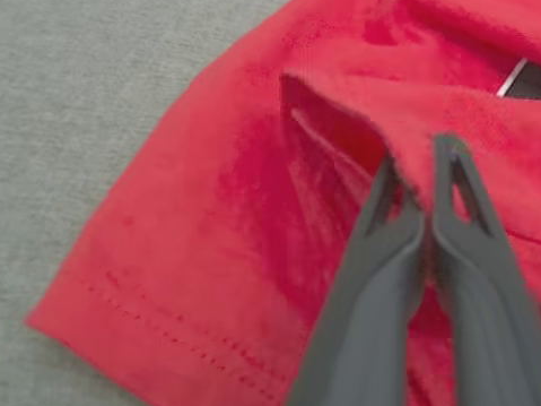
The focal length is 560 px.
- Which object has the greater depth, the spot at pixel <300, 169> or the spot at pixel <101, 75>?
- The spot at pixel <101, 75>
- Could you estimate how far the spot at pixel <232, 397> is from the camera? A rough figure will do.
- Approximately 137 millimetres
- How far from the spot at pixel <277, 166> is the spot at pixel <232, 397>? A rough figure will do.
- Approximately 60 millimetres
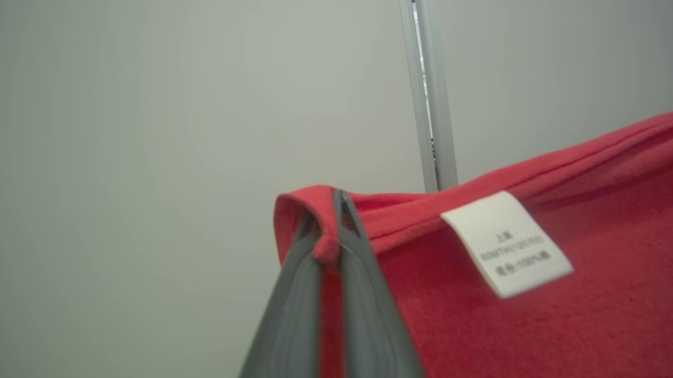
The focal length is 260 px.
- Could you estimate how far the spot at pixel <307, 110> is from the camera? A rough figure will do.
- Approximately 535 millimetres
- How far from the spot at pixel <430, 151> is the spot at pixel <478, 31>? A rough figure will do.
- Approximately 291 millimetres
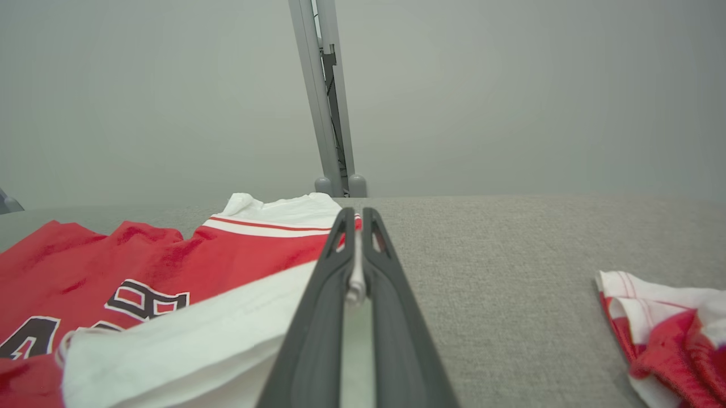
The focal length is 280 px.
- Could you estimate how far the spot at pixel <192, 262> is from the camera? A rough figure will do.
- Approximately 228 millimetres
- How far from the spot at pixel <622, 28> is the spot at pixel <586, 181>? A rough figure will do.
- Approximately 278 millimetres
